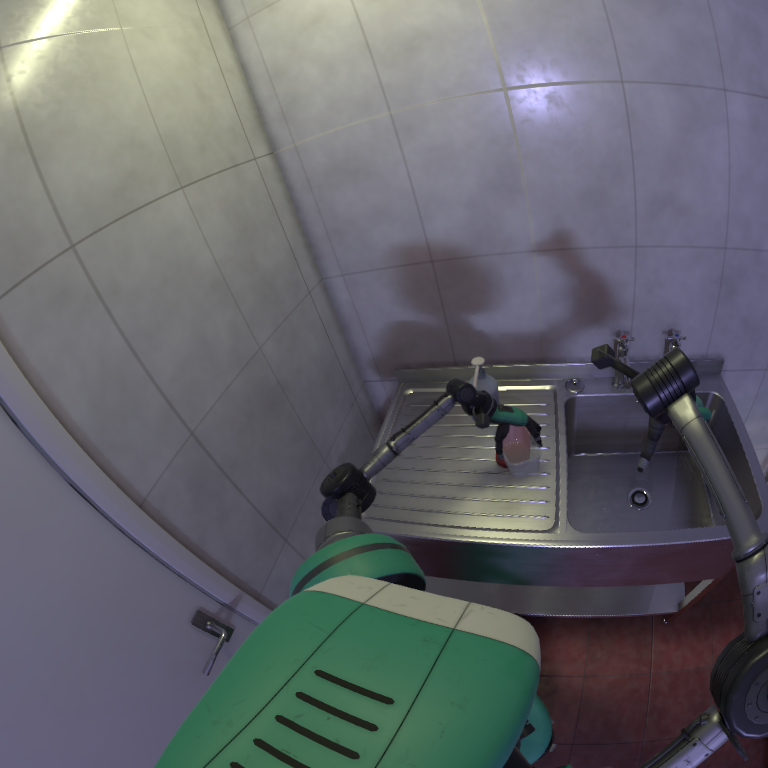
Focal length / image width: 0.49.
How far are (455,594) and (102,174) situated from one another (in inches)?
68.40

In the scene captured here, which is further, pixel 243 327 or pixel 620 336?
pixel 620 336

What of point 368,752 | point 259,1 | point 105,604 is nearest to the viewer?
point 368,752

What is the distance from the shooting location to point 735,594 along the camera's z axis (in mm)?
982

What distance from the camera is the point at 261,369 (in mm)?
940

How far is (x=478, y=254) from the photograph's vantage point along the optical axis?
1.01 m

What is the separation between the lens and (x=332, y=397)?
4.142ft

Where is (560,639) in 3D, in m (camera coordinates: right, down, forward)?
(0.746, 1.079, 1.220)

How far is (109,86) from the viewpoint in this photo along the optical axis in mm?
442

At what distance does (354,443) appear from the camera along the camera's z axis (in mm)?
1396

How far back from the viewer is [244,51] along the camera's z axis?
0.73 metres

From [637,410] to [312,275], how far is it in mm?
1153

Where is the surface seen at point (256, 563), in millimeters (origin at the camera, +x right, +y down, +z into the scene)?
(-332, 468, 871)

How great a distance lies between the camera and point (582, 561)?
0.79m

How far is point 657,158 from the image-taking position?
0.65 meters

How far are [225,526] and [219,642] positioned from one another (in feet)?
0.92

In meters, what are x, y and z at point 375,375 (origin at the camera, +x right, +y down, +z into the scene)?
(-0.032, -0.032, 1.442)

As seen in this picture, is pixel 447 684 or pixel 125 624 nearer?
pixel 447 684

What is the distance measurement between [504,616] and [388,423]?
100.8cm

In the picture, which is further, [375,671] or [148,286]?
[148,286]

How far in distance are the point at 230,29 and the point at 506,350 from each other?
134.9 centimetres

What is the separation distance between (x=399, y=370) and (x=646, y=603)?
4.458ft

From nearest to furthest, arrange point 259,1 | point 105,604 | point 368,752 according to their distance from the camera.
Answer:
point 368,752
point 105,604
point 259,1
